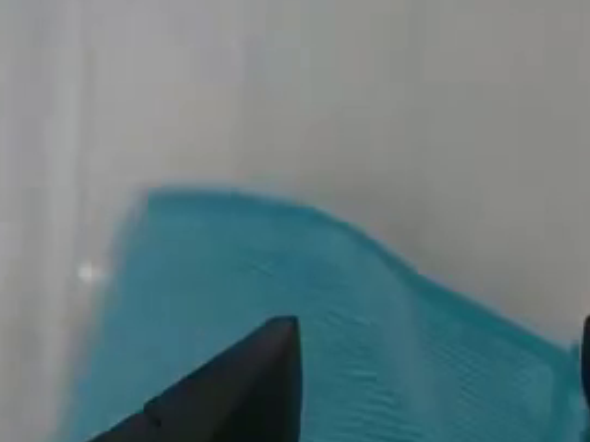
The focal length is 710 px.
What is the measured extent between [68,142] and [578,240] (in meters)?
0.140

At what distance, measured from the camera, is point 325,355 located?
16.6 centimetres

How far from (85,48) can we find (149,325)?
0.072 meters

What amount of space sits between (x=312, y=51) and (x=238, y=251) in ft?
0.192

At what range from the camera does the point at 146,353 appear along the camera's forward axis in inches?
6.91

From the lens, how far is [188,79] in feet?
0.619

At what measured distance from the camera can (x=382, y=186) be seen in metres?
0.190

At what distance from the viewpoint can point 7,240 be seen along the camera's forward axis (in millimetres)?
181

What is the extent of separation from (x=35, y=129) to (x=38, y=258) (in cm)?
3.2

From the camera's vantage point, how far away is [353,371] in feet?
0.548

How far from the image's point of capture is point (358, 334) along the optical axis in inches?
6.59

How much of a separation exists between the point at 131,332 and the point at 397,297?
6.5cm

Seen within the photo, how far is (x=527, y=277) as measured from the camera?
0.191 meters

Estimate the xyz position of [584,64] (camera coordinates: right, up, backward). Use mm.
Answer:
(85, 46, -199)

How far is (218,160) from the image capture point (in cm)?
18.7

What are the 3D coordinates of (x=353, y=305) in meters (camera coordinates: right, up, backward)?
(0.014, -0.020, -0.168)

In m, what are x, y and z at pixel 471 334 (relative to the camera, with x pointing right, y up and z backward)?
(0.044, -0.028, -0.170)

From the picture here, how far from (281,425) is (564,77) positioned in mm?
147
